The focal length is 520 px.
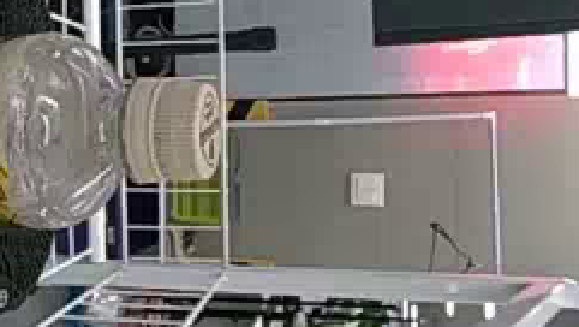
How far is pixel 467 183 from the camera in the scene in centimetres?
195.7

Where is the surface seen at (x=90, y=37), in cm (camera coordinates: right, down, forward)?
(-14.3, -9.0, 35.5)

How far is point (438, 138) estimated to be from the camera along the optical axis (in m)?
1.949

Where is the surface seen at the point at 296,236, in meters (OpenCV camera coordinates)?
(0.021, 0.276, 2.024)

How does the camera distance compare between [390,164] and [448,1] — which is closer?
[448,1]

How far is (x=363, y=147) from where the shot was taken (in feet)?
6.470

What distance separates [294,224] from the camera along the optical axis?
202.1 centimetres

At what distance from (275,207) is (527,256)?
0.918m

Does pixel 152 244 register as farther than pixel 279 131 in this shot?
No

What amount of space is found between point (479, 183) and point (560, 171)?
284 mm

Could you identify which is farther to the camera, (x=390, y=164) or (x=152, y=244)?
(x=390, y=164)

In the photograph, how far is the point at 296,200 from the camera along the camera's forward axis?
2.013 meters

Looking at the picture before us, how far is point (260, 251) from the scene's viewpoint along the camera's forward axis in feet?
6.721

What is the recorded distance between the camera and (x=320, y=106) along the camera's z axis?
2.025 meters

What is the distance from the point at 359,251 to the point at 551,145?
78.0cm

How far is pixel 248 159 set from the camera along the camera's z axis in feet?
6.645

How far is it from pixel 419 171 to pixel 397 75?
14.23 inches
